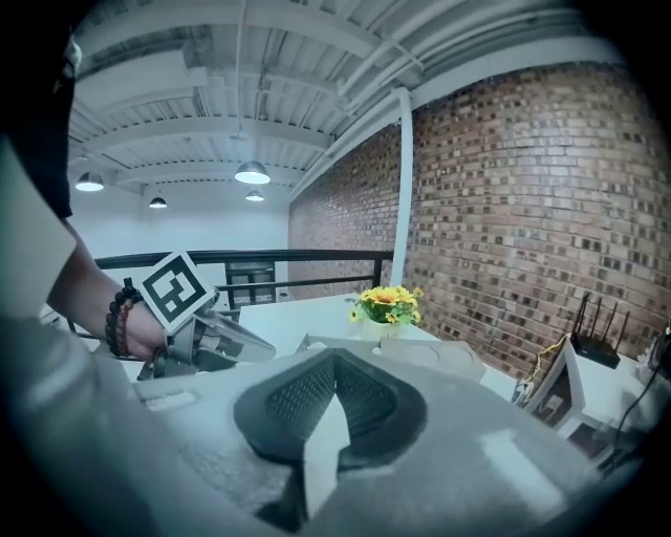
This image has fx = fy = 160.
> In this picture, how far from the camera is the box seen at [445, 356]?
302 millimeters.
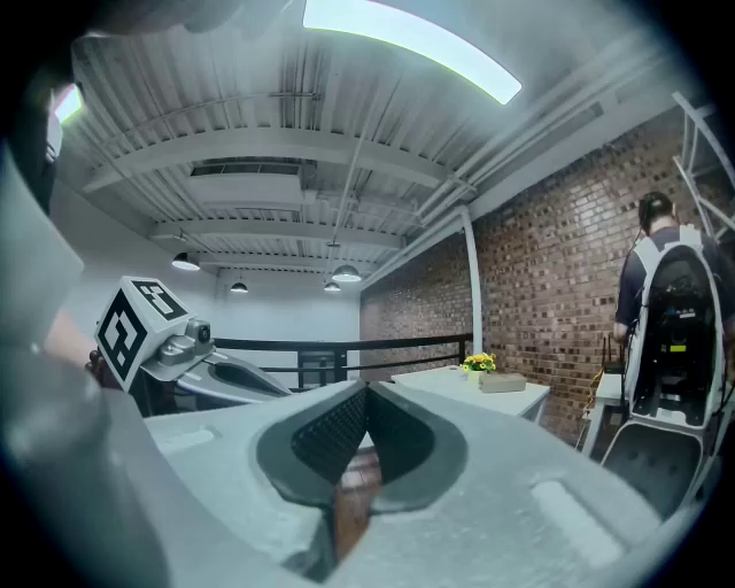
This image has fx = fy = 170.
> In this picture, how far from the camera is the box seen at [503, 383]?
718 millimeters.
